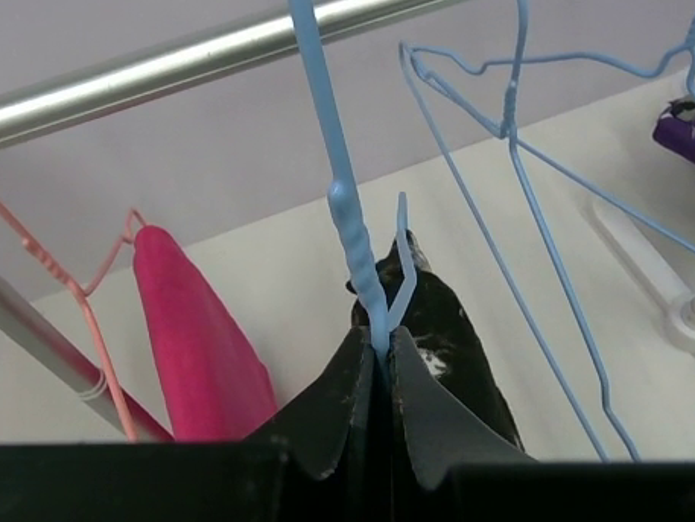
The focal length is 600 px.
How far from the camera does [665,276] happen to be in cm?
62.4

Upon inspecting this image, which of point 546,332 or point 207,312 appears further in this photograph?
point 546,332

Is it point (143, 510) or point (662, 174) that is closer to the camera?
point (143, 510)

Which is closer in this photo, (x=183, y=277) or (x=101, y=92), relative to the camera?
(x=101, y=92)

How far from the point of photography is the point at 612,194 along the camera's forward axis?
0.72 m

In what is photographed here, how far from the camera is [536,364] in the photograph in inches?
24.34

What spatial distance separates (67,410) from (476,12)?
2.148 feet

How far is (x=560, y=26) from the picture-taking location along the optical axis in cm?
71.1

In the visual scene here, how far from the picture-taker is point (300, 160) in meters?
0.76

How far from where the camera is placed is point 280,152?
738mm

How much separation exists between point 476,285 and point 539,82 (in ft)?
0.96

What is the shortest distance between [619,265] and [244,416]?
1.529 ft

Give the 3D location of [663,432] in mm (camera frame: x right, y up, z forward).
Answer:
(304, -165, 551)

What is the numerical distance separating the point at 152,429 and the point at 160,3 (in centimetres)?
38.8

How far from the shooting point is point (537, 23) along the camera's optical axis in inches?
27.48

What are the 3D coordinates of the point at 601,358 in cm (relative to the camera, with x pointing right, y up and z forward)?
(26.6, -10.2, 60.6)

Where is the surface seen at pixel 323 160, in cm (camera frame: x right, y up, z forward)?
(-3.0, 12.9, 76.7)

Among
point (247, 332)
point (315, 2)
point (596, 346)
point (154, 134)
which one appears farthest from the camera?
point (247, 332)

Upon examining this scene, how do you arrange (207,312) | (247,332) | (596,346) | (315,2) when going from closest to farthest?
(315,2) < (207,312) < (596,346) < (247,332)

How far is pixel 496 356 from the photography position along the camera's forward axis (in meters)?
0.63

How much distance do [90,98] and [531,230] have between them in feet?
1.90

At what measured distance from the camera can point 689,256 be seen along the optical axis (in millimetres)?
654

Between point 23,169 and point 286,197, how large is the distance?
30.5 cm
